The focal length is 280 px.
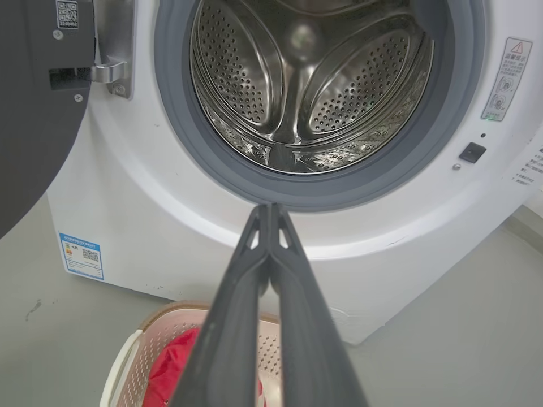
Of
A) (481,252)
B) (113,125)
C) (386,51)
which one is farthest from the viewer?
(481,252)

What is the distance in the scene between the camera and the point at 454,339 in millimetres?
729

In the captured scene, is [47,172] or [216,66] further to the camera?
[216,66]

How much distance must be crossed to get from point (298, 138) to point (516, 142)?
51.0cm

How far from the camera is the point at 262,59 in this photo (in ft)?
2.088

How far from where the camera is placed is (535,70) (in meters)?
0.262

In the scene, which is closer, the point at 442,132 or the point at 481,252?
the point at 442,132

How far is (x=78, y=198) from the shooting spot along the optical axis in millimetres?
400

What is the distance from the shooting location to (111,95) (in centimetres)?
31.9

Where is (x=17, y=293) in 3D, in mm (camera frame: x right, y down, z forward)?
(-459, 162, 494)

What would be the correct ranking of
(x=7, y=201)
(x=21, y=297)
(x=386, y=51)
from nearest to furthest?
(x=7, y=201), (x=21, y=297), (x=386, y=51)

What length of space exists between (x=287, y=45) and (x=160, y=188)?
17.39 inches

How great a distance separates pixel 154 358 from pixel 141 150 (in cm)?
30.9

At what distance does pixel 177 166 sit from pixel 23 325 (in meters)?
0.398

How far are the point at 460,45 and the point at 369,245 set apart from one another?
27.2cm

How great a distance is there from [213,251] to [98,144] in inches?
8.59

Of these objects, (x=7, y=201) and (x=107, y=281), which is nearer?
(x=7, y=201)

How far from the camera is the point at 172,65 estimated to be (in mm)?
297

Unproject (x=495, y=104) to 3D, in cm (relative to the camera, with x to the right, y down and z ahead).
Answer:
(24.3, -10.8, 29.0)

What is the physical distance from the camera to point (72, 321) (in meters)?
0.489

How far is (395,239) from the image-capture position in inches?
15.81

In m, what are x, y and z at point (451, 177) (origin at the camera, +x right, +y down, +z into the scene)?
(0.229, -0.033, 0.349)

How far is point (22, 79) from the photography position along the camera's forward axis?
0.217 m
